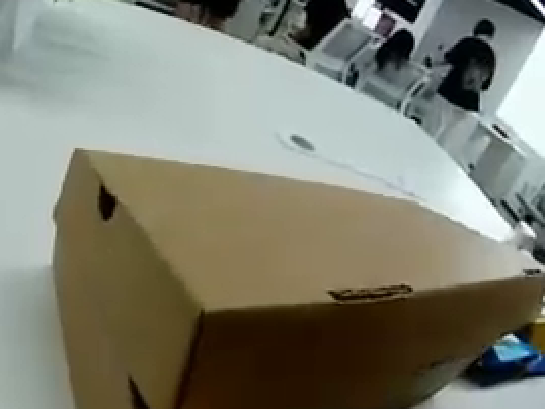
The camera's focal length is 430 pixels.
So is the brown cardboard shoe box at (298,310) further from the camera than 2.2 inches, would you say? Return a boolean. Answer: true
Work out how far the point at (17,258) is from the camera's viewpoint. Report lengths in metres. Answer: 0.235 metres
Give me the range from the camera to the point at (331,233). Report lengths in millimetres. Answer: 165 millimetres
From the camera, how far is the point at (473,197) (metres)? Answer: 0.980 metres
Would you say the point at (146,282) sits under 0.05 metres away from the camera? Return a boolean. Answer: false
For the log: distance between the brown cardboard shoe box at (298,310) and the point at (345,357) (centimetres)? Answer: 3.5 centimetres
